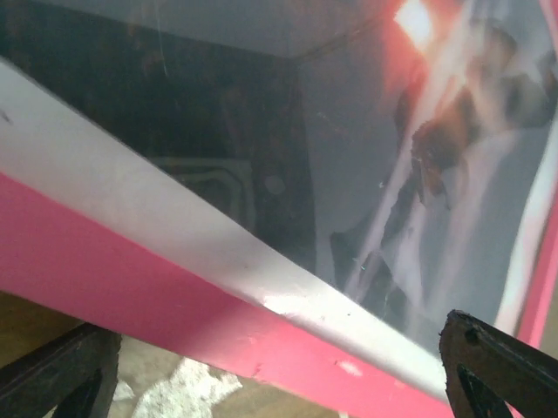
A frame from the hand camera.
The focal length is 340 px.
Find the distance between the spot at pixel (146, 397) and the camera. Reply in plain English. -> 0.104 m, roughly.
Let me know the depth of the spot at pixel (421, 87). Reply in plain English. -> About 0.184 m.
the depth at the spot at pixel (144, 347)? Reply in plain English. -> Depth: 0.103 m.
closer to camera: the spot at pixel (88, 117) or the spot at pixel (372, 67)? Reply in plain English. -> Looks like the spot at pixel (88, 117).
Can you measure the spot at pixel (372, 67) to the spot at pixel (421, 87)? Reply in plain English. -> My estimate is 0.039 m.
